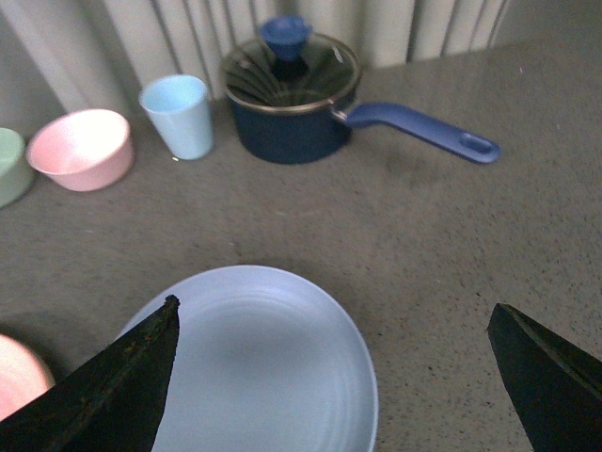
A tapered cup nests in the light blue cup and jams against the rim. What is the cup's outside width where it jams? 3 inches
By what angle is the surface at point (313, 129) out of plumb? 6 degrees
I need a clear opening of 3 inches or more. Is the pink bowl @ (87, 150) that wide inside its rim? yes
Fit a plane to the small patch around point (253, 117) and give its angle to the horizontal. 83 degrees
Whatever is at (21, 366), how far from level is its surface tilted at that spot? 39 degrees
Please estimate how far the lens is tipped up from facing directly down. 38 degrees
